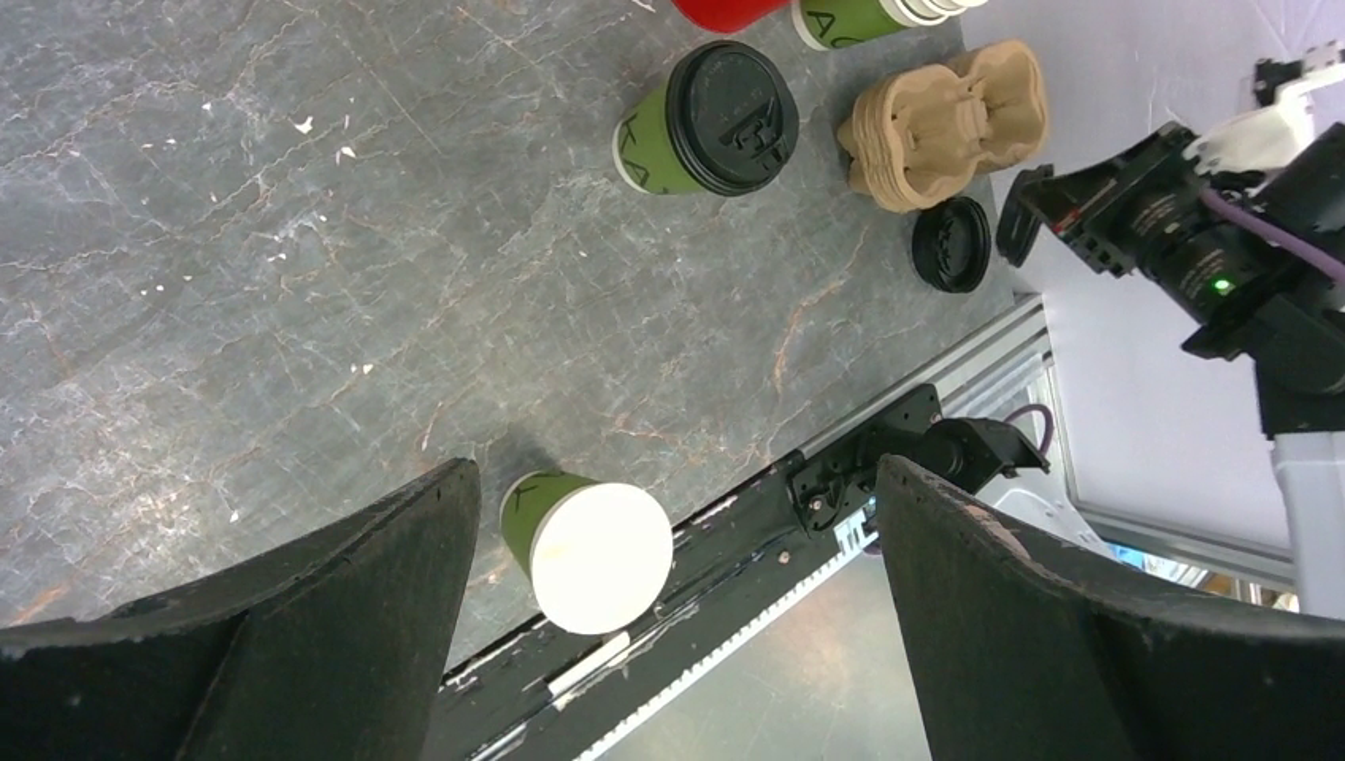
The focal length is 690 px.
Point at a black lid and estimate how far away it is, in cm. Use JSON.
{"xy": [730, 99], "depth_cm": 40.3}
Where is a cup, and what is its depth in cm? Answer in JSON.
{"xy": [586, 530], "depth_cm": 38.6}
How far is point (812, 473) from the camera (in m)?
0.61
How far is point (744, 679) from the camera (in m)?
0.60
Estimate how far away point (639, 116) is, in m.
0.44
